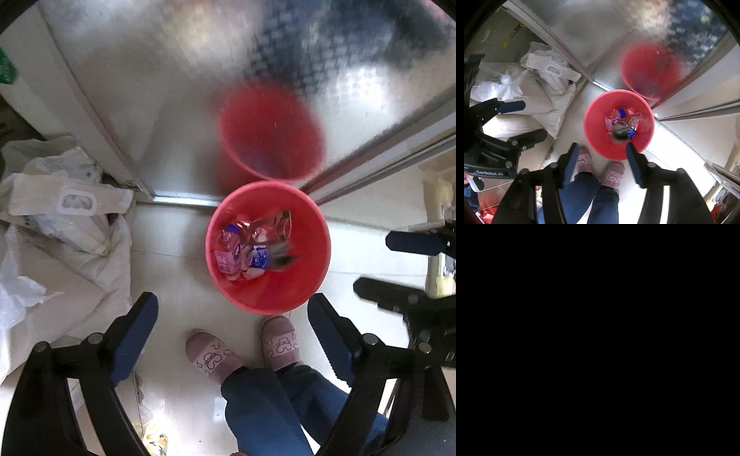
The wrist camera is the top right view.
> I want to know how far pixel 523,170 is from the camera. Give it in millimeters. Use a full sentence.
The z-distance from the camera to pixel 523,170 is 67 millimeters.
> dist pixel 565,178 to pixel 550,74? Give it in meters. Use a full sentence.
The 3D distance between pixel 565,178 and pixel 550,74 comes to 0.380 meters.
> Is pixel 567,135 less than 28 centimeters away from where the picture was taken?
no
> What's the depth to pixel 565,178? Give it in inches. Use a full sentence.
From the lens, pixel 565,178 is about 2.8 inches away.
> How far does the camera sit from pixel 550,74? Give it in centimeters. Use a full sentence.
Along the camera's viewing axis, pixel 550,74 is 34.1 centimeters out.
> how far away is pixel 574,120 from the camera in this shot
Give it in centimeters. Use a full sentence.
Pixel 574,120 lies at roughly 54.3 centimeters from the camera.
